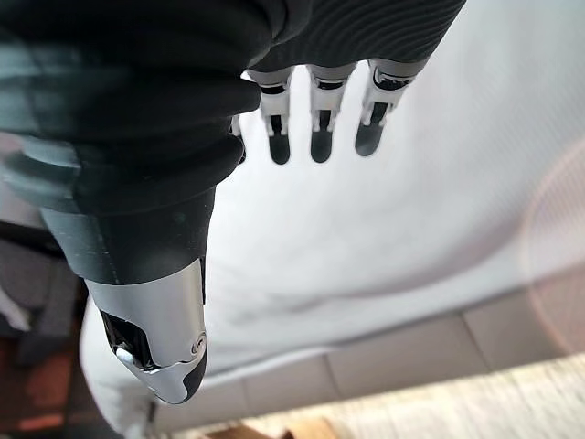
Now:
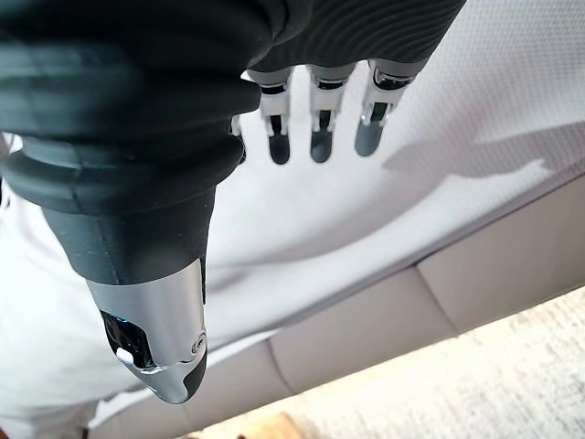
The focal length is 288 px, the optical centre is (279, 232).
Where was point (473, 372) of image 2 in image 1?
[506, 409]
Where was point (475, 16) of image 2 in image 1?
[521, 170]
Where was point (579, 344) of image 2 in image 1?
out of view
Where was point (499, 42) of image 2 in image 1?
[536, 187]
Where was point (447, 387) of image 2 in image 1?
[480, 418]
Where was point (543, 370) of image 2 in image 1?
[569, 416]
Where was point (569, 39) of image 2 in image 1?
out of view
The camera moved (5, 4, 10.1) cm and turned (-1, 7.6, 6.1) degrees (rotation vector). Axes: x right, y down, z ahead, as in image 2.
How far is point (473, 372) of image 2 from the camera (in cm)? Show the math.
Same point in image 1: (506, 409)
Lens distortion: small
Corrected for the turn = (506, 409) rotated by (1, -7.6, -6.1) degrees = (463, 366)
Parallax in x = 463 - 473 = -10 px
Pixels from centre = 463 - 279 = 184 px
Depth = (focal length * move right - pixels from centre * move ahead) / parallax = (288 * 5 - 184 * 10.1) / (-10) = (1440 - 1858.4) / (-10) = -418.4 / (-10) = 41.8 cm
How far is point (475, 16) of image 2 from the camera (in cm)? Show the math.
Same point in image 1: (521, 170)
Lens distortion: small
Corrected for the turn = (521, 170) rotated by (1, -7.6, -6.1) degrees = (456, 149)
Parallax in y = 149 - 16 = 133 px
Pixels from centre = 149 - 232 = -83 px
Depth = (focal length * move down - pixels from centre * move ahead) / parallax = (288 * 4 - (-83) * 10.1) / 133 = (1152 - (-838.3)) / 133 = 1990.3 / 133 = 15.0 cm
